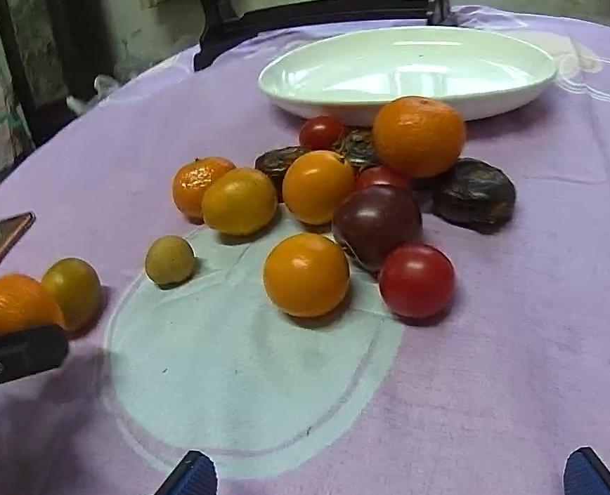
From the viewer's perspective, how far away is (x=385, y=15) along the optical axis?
52.2 cm

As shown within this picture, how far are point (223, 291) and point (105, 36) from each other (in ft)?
5.679

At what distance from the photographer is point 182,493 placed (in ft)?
0.289

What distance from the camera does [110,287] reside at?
24.1 cm

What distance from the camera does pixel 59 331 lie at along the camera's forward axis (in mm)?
160

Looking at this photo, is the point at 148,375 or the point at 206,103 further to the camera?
the point at 206,103

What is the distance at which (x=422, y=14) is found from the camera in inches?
19.54

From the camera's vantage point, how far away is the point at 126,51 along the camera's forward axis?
1529 millimetres

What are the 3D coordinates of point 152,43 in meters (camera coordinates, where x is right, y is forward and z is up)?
(-0.610, 1.465, 0.793)

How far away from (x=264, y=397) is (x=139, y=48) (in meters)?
1.720

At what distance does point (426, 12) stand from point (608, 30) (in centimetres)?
26.8

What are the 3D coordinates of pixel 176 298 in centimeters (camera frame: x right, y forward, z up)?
(-6.7, 21.7, -2.4)

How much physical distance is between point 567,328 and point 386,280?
76 mm

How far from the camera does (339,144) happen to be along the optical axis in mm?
258

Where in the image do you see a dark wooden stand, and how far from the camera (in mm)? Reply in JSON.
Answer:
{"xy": [312, 4], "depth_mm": 564}

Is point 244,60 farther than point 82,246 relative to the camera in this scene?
Yes

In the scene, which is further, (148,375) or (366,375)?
(148,375)

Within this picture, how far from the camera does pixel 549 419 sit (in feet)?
0.397
